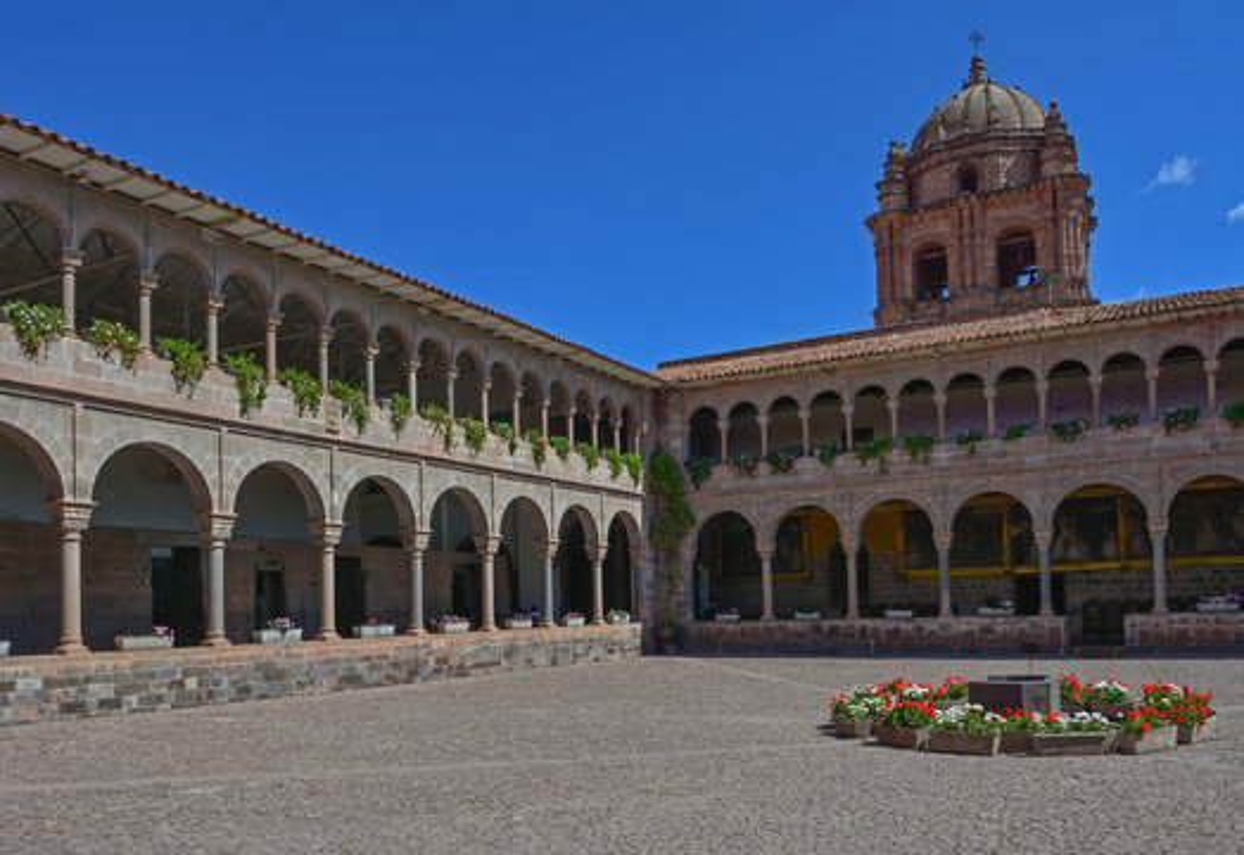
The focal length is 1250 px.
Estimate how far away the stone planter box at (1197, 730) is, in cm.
1146.9
